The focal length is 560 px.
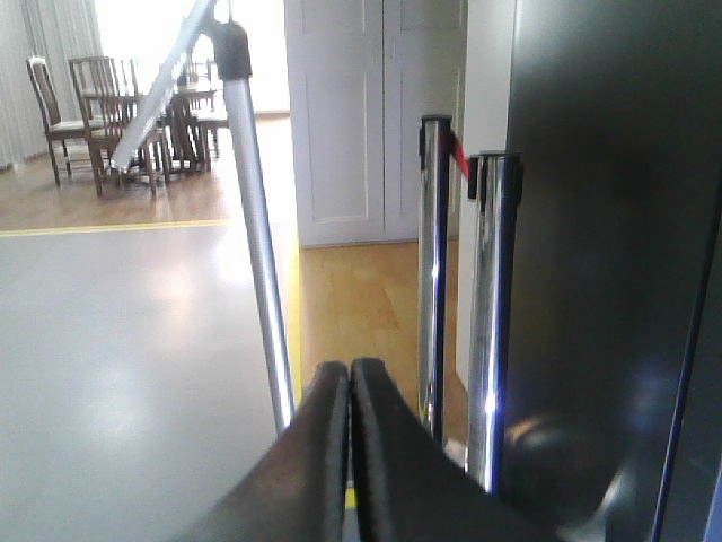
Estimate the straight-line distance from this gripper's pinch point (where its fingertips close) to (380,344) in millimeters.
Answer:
1770

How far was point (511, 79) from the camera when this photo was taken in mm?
1079

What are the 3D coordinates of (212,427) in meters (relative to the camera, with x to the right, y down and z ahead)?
(-0.396, 0.531, 1.642)

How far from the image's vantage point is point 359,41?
2474 millimetres

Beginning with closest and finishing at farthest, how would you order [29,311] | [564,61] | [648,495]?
[648,495] < [564,61] < [29,311]

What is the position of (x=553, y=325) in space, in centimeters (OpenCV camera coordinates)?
(35.0, 13.6, 95.7)

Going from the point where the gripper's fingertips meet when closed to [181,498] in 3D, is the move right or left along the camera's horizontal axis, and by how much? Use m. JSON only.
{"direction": "left", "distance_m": 0.418}

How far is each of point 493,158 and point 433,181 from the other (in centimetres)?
25.5

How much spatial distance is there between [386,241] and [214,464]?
4.901ft

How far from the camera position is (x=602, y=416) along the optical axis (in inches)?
31.76

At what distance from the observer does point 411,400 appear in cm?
157.9

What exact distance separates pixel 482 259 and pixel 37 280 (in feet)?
8.31

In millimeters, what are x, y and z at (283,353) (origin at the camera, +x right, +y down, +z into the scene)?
(-68, 115, 593)

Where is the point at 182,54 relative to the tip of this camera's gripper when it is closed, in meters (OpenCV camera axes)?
(-0.113, -0.160, 0.262)

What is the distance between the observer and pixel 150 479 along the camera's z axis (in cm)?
146.9

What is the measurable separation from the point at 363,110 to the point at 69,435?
1742 millimetres

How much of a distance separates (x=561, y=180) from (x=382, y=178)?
178.5cm

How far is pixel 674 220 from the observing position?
25.20 inches

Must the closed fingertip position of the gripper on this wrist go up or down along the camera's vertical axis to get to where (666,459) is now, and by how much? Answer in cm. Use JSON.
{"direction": "down", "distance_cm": 22.3}

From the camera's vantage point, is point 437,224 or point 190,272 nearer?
point 437,224

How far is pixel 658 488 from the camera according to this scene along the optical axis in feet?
2.24

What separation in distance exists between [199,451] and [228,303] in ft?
2.87

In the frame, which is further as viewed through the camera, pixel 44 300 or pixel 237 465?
pixel 44 300

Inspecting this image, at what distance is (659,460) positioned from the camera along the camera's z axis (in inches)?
26.87

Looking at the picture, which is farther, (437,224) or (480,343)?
(437,224)

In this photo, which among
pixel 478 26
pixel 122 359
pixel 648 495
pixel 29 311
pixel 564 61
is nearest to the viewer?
pixel 648 495

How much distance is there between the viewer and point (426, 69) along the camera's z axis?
100.35 inches
